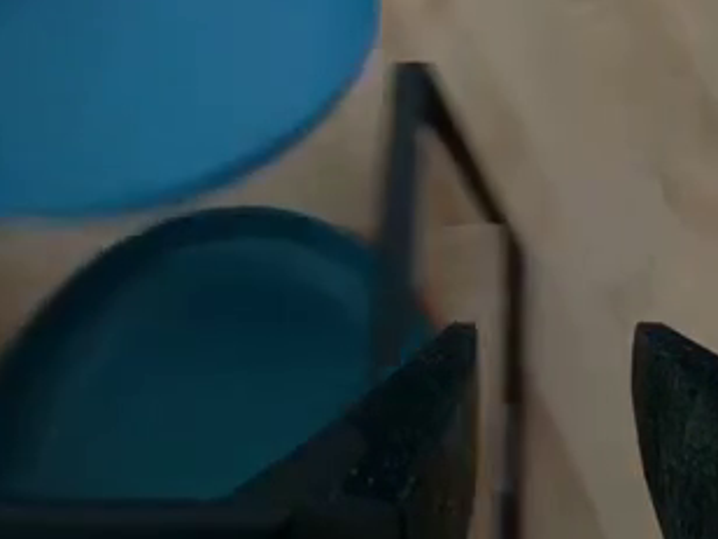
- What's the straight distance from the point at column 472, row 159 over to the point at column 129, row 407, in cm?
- Roughly 17.5 centimeters.
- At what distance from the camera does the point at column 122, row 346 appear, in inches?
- The point at column 122, row 346 sits about 13.4 inches away.
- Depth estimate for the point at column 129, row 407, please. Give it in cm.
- It's 33.2 centimeters away.
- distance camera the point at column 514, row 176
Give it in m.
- The camera is 0.381 meters from the point at column 514, row 176.
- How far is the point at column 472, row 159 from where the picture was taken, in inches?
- It's roughly 10.5 inches from the lens.
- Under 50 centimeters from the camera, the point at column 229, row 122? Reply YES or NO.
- YES
